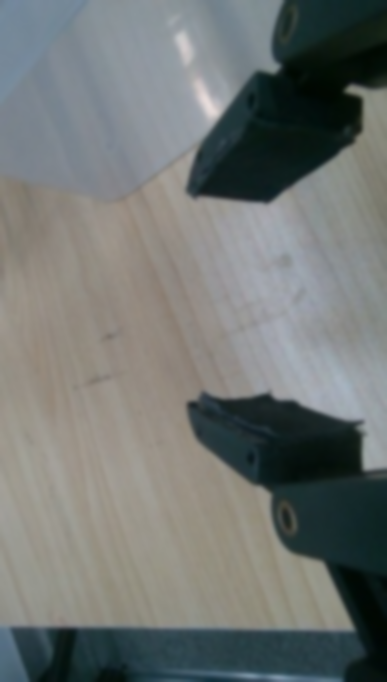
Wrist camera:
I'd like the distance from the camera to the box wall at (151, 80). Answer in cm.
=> 12.3 cm
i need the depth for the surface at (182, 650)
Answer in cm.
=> 99.6 cm
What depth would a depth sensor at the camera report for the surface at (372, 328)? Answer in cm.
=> 14.9 cm
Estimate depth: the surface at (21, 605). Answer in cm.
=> 27.4 cm
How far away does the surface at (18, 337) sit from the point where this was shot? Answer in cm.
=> 23.7 cm
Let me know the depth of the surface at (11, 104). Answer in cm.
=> 10.8 cm
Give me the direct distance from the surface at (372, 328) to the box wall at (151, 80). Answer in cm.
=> 12.1 cm
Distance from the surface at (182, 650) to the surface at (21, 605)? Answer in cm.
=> 96.4 cm
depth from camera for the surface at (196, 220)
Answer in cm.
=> 17.4 cm
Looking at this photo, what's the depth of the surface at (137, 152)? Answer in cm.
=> 15.9 cm
